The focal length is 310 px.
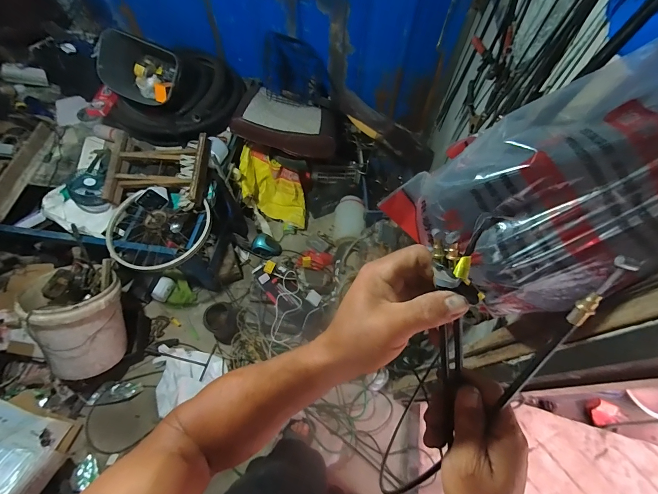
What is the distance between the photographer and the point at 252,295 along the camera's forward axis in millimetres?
1468

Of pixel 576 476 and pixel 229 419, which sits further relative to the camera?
pixel 576 476

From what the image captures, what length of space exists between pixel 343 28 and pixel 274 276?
1298mm

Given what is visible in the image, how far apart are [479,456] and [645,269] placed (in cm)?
24.6

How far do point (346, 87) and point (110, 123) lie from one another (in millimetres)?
1285

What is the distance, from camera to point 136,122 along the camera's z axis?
1556mm

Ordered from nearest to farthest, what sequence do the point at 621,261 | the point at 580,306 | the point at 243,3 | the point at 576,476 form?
the point at 621,261
the point at 580,306
the point at 576,476
the point at 243,3

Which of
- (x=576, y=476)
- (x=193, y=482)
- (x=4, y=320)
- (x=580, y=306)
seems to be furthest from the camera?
(x=576, y=476)

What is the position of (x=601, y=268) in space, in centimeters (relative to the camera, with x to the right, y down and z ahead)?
(28.0, 2.2, 31.8)

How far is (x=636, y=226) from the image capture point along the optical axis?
284mm

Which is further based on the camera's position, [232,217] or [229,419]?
[232,217]

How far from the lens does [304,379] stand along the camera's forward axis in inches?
10.87

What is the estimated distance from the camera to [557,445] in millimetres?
1536

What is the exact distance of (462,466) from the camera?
252 mm

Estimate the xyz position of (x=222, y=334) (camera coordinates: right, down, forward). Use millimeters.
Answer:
(-497, 409, 1448)

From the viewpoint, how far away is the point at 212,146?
142.6cm

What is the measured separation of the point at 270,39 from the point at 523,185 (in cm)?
184.0

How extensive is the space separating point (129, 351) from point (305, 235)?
40.22 inches

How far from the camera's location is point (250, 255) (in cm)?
169.3

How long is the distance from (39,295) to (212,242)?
74.1 cm

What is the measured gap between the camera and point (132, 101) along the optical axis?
151.4 centimetres

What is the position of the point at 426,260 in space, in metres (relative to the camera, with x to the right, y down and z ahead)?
(0.077, 0.011, 0.246)

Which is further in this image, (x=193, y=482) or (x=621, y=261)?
(x=193, y=482)
